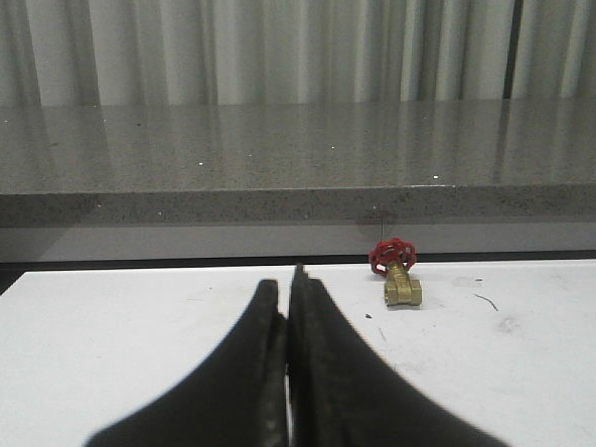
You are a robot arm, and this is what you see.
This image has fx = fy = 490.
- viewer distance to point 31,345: 44.5 centimetres
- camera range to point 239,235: 57.6 centimetres
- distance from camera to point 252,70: 113.3 centimetres
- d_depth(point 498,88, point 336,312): 103.6 centimetres
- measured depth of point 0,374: 40.9 centimetres
